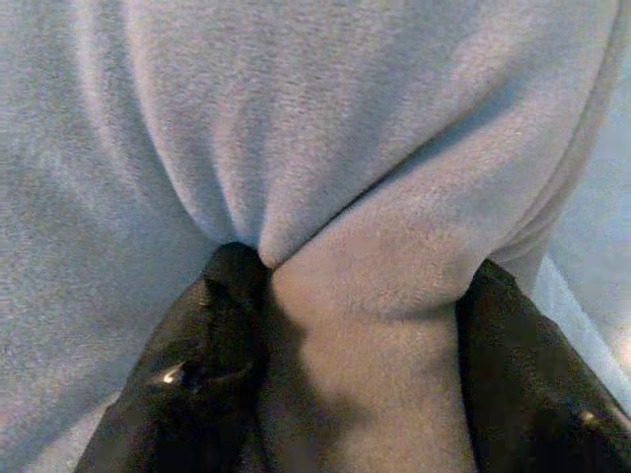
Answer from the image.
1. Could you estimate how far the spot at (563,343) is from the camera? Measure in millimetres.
64 mm
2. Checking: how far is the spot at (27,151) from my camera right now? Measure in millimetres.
70 mm
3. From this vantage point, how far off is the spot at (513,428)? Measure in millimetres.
63 mm
